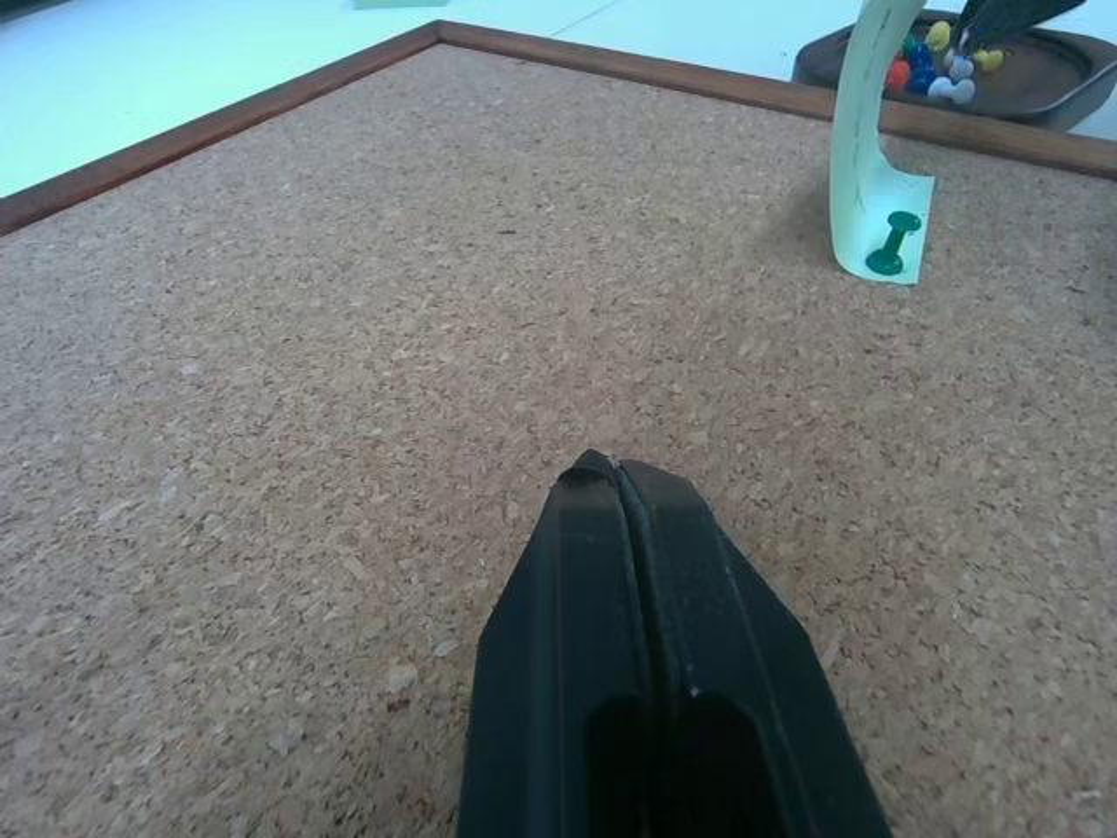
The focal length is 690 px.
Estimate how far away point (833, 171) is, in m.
0.15
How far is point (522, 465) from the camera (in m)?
0.12
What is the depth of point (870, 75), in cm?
13.9
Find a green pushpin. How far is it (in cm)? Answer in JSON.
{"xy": [894, 241], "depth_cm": 14.7}
